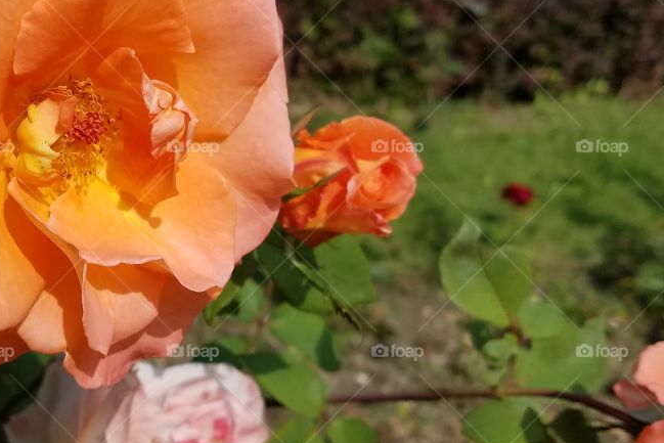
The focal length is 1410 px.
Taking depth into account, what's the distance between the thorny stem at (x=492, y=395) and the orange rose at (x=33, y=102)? 18.6 cm
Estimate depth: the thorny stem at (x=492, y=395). 40.7 cm
